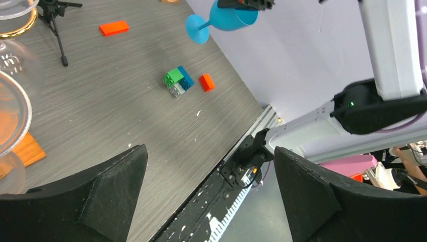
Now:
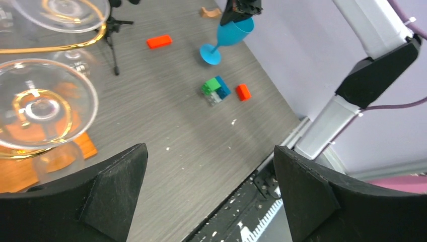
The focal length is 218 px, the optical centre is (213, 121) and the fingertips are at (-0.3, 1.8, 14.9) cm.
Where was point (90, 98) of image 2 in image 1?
[20, 100]
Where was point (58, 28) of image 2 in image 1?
out of view
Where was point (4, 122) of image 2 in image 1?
out of view
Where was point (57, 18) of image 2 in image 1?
out of view
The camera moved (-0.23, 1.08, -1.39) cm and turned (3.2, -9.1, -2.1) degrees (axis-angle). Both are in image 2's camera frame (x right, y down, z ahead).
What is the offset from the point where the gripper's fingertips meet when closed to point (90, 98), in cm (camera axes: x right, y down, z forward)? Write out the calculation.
Match in image 1: (20, 100)
Lens distortion: small
Without the rotation = (20, 100) rotated by (-3.2, 9.1, 2.1) degrees = (76, 108)
Disparity in x = 76 − 90 = -14 px
Pixels from centre = 76 − 213 = -137 px
Depth = (focal length × move right − pixels from centre × move ahead) / disparity = (218 × (-0.23) − (-137) × (-1.39)) / (-14) = (-50.14 − 190.43) / (-14) = -240.57 / (-14) = 17.2 cm
Right of the camera = (x − centre x) × depth / focal length = (90 − 213) × 17.2 / 218 = -9.7 cm
Down from the camera = (y − centre y) × depth / focal length = (98 − 121) × 17.2 / 218 = -1.8 cm
Offset = (right, down, depth) − fingertips = (-9.7, -1.8, 17.2) − (-0.3, 1.8, 14.9) = (-9.4, -3.6, 2.3) cm
Would the fingertips close on that exact spot? no
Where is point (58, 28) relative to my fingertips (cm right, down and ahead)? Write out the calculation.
Match in image 1: out of view, so can't triangulate
Depth ≈ 17.4 cm
Right of the camera = (x − centre x) × depth / focal length = (58 − 213) × 17.4 / 218 = -12.4 cm
Down from the camera = (y − centre y) × depth / focal length = (28 − 121) × 17.4 / 218 = -7.4 cm
Offset = (right, down, depth) − fingertips = (-12.4, -7.4, 17.4) − (-0.3, 1.8, 14.9) = (-12.1, -9.2, 2.5) cm
Would the fingertips close on that exact spot? no
